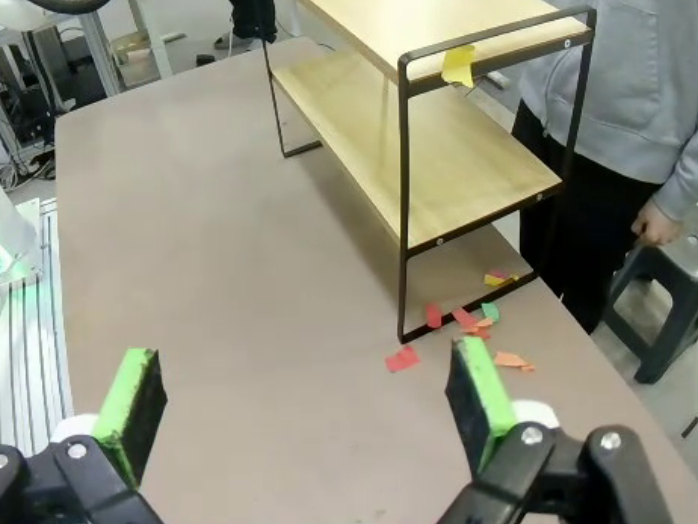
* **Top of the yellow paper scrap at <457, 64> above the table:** 35.1 centimeters
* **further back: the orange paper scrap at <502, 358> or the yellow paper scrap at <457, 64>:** the orange paper scrap
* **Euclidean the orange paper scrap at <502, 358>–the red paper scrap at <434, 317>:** 9.7 centimeters
